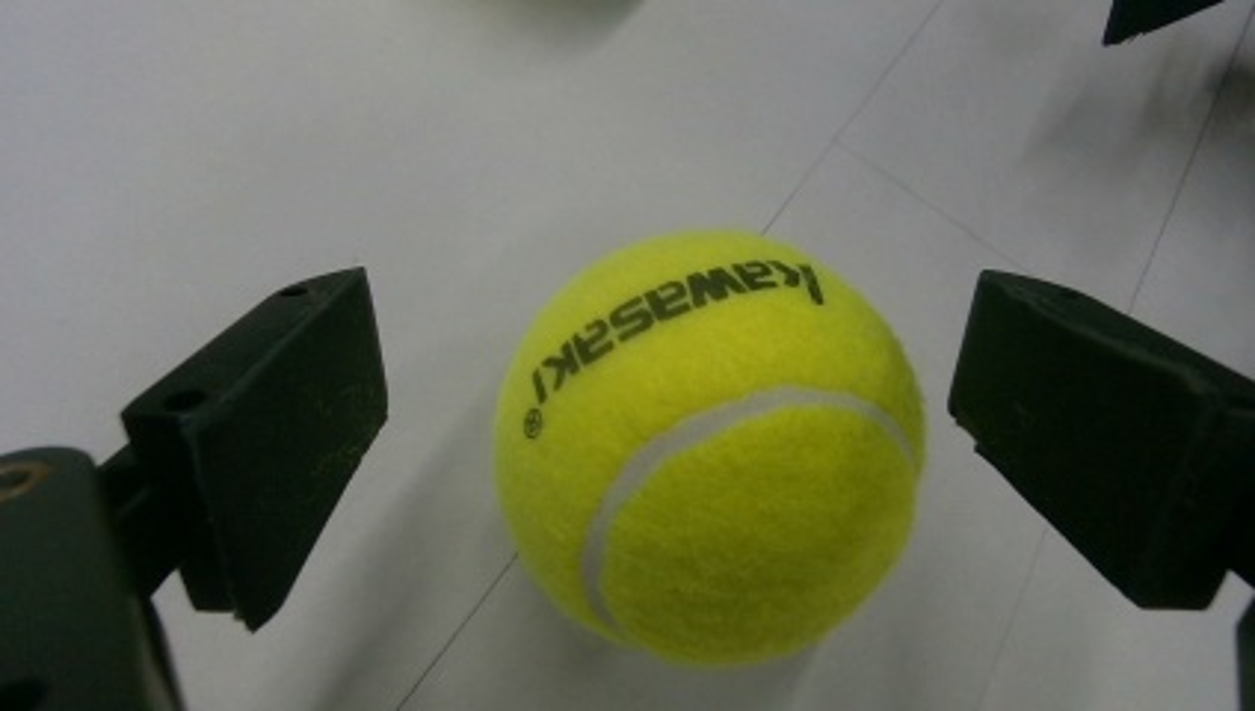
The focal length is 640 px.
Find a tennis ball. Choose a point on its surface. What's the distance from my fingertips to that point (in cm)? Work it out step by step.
Where the fingertips would meet: at (655, 327), depth ≈ 10.8 cm
Tennis ball: at (711, 410), depth ≈ 7.4 cm
Forward = object depth − fingertip depth = 7.4 − 10.8 = -3.4 cm
Right of the fingertips ≈ 0.5 cm
Down from the fingertips ≈ 1.1 cm
Total distance = √(forward² + right² + down²) = √((-3.4)² + 0.5² + 1.1²) = 3.6 cm
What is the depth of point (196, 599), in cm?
6.7
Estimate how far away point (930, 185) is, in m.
0.181
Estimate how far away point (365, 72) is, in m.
0.163
